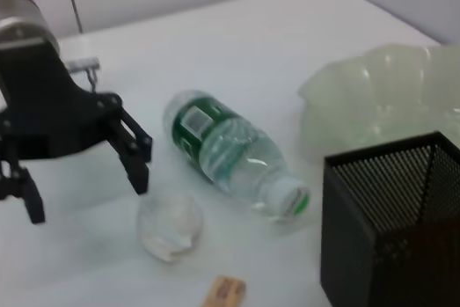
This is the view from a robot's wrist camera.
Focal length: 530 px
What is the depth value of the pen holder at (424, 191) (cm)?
roughly 34.2 cm
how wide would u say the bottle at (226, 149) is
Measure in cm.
roughly 5.9 cm
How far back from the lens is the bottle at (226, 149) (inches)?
roughly 17.3 in
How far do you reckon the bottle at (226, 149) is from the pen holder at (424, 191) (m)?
roughly 0.160 m
